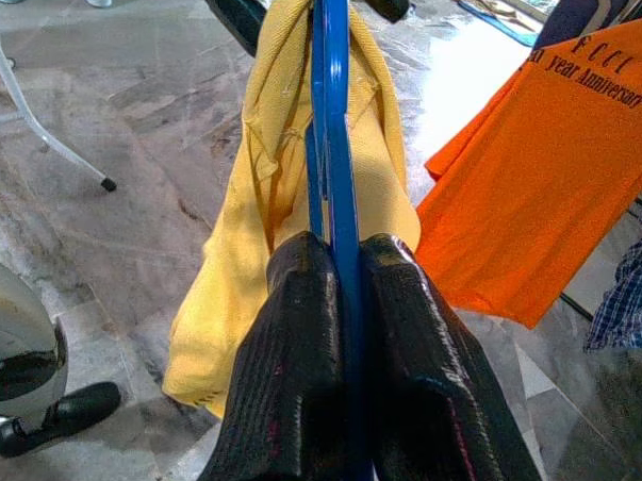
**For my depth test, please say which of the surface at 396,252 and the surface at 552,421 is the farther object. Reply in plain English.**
The surface at 552,421, it's more distant.

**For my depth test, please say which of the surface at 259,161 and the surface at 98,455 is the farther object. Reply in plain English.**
The surface at 98,455, it's more distant.

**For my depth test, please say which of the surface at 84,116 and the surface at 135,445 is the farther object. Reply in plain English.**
The surface at 84,116, it's more distant.

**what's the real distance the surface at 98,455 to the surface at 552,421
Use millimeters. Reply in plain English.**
It comes to 909 mm.

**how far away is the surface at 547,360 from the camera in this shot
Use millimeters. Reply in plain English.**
About 1046 mm.

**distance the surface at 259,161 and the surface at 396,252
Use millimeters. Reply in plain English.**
About 88 mm.

